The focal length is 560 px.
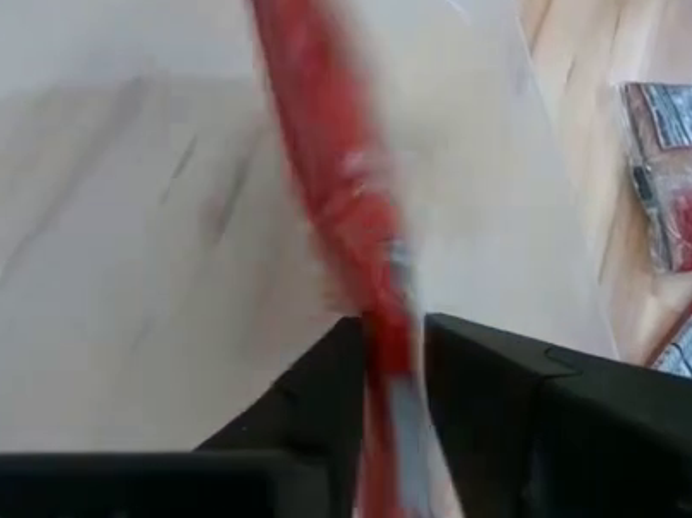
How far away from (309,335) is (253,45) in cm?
12.7

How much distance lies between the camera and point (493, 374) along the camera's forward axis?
74 mm

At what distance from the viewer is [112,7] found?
0.214m

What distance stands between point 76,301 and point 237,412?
0.218ft

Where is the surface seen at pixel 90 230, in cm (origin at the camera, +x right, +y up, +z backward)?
(-8.8, 1.0, -19.0)

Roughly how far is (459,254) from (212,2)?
0.156 meters

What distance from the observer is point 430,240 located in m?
0.252

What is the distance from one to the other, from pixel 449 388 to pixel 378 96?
0.201m

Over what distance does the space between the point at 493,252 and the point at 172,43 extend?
6.71 inches

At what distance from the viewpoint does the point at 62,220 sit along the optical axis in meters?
0.187

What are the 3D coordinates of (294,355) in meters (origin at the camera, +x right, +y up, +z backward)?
(-0.019, -0.036, -0.209)

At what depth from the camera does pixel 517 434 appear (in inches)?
2.30

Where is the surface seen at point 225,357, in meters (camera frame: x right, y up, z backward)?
(-0.043, -0.035, -0.199)

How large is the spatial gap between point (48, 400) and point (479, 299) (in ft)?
0.581

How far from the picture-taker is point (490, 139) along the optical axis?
285 mm

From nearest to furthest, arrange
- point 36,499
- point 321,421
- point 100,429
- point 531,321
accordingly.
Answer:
point 36,499 → point 321,421 → point 100,429 → point 531,321

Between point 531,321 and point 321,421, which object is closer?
point 321,421

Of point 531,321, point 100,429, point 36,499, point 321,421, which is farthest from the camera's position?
point 531,321

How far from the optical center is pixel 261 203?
8.67 inches

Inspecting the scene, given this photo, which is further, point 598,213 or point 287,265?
point 598,213

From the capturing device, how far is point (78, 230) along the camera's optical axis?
0.188m

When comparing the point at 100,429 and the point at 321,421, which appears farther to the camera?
the point at 100,429

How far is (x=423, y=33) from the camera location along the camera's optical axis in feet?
0.929
